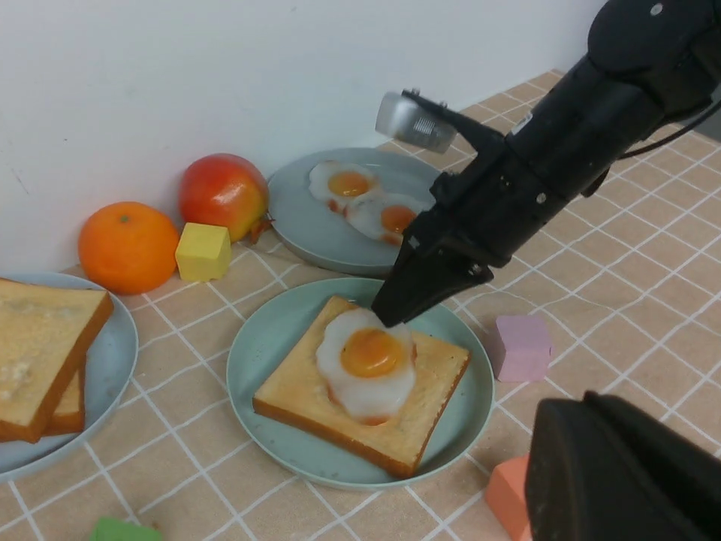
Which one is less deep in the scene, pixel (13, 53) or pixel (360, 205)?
pixel (13, 53)
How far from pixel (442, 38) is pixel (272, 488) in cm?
51
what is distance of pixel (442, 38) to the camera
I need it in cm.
73
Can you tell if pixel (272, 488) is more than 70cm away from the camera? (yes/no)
no
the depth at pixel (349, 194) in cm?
65
